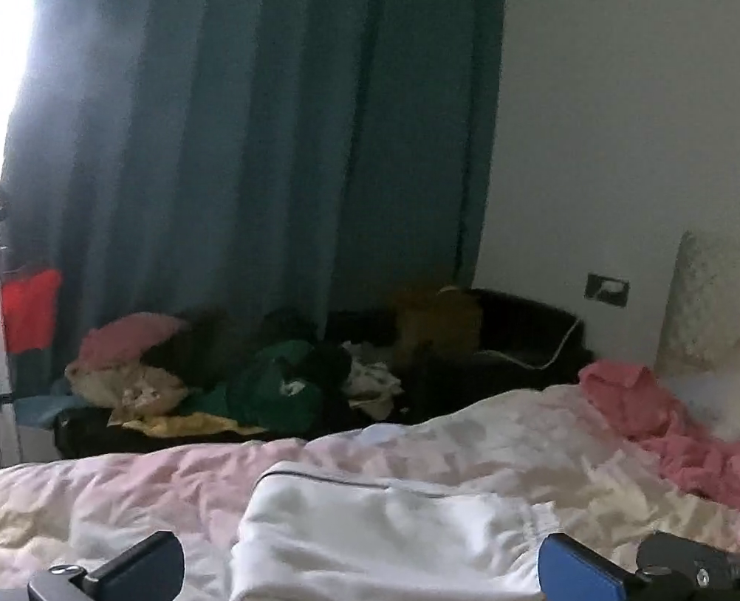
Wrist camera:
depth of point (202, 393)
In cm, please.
130.5 cm.
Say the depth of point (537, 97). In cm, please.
191.0 cm.
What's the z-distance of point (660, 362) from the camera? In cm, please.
136.4 cm.
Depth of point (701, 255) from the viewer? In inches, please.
50.2 in.
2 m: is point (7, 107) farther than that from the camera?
No.
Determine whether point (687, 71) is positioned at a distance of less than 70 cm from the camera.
No.
